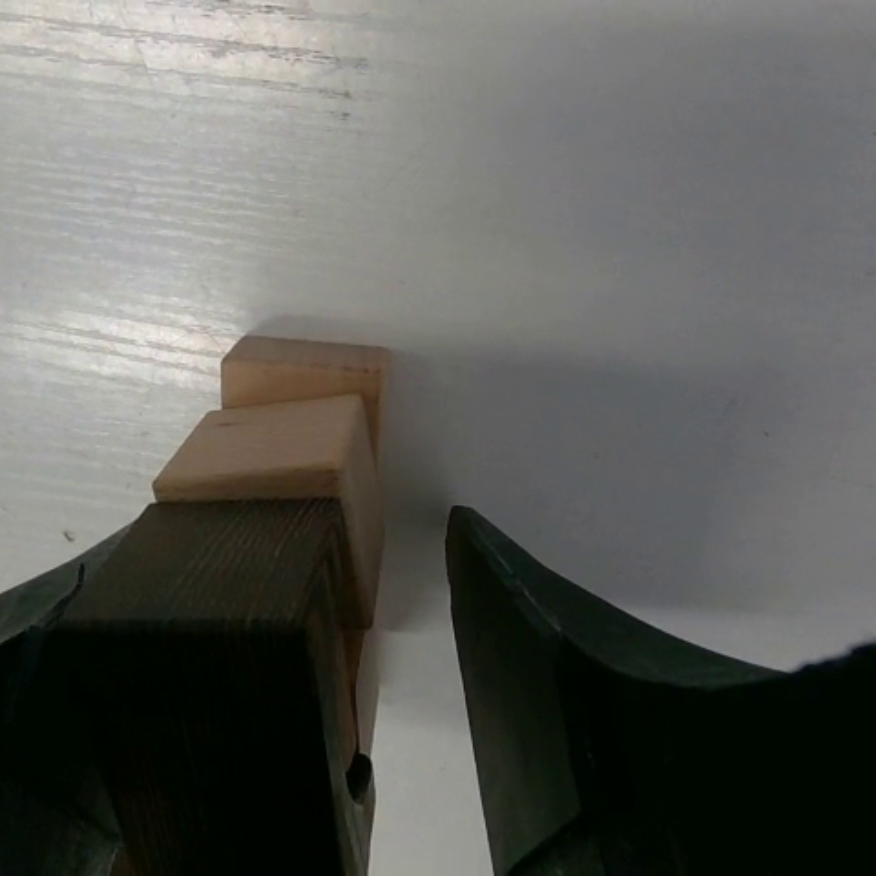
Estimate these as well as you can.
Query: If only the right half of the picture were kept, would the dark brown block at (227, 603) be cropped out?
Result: yes
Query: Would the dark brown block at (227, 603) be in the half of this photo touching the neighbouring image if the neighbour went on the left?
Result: yes
